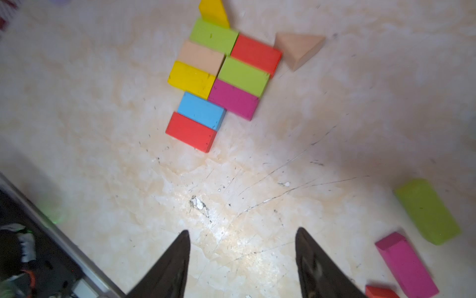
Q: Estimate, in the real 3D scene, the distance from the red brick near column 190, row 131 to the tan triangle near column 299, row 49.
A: about 0.157 metres
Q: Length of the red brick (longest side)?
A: about 0.063 metres
